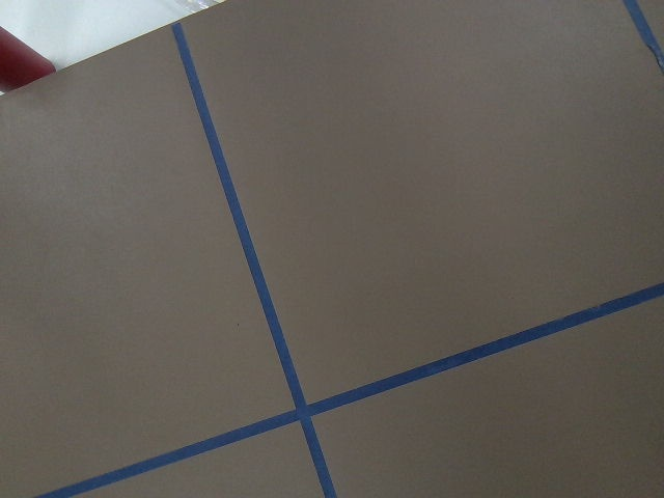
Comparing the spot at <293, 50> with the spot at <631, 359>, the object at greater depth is the spot at <293, 50>.
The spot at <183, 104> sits 47.4 centimetres from the camera.
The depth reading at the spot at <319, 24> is 46.6 centimetres.
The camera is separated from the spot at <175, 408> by 44.5 centimetres.
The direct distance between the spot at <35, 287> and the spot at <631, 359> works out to 55.0 centimetres.
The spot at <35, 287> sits 47.4 centimetres from the camera.
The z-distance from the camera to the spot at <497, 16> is 44.6 centimetres.
